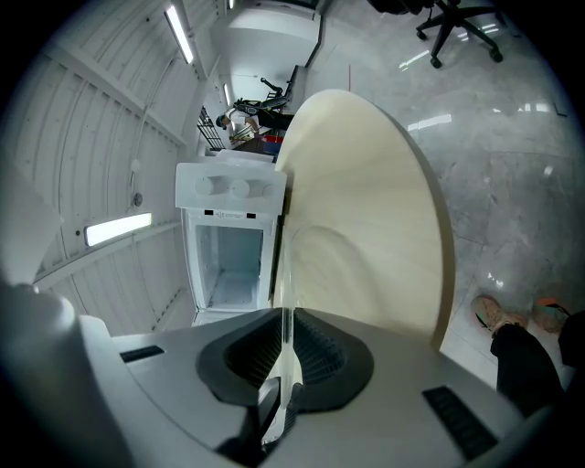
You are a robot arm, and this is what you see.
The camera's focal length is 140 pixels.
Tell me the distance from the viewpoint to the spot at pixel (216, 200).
approx. 10.4 in
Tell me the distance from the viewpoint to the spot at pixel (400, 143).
approx. 2.6 in
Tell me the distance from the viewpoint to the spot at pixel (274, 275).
approx. 16.2 in
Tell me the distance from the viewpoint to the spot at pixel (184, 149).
approx. 96.2 in
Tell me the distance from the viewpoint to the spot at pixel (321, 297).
approx. 6.0 in
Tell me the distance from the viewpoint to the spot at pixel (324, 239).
approx. 6.2 in
